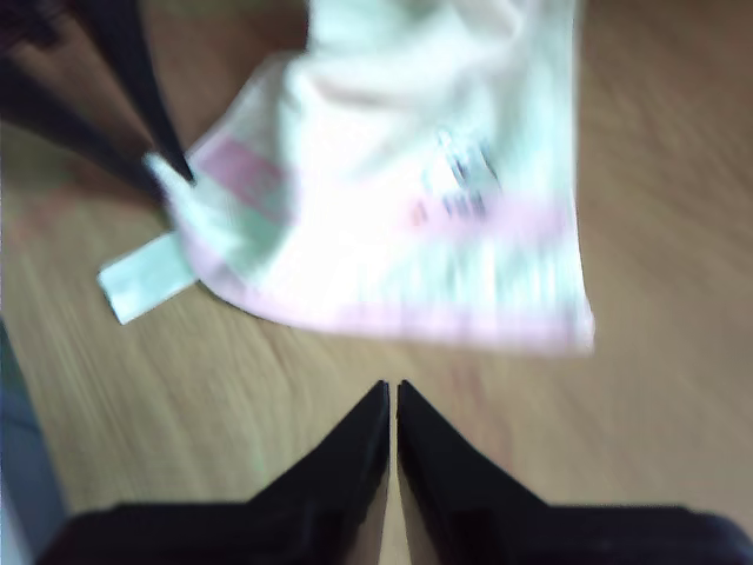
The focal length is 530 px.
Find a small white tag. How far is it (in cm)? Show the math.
Position in the image: (153, 273)
Endpoints: (108, 298), (184, 258)
Size in the image = sqrt((184 - 108)^2 + (298 - 258)^2) = 86 px
Physical size: about 3.6 cm
Distance = focal length * physical size / size in the image = 530 * 3.6 / 86 = 22.2 cm
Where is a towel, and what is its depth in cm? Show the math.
Position in the image: (382, 193)
Endpoints: (157, 175), (574, 175)
Size in the image = 574 - 157 = 417 px
Physical size: about 18.8 cm
Distance = focal length * physical size / size in the image = 530 * 18.8 / 417 = 23.9 cm
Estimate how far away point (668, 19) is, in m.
0.266
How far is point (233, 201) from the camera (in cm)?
24.7
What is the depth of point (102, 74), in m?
0.291
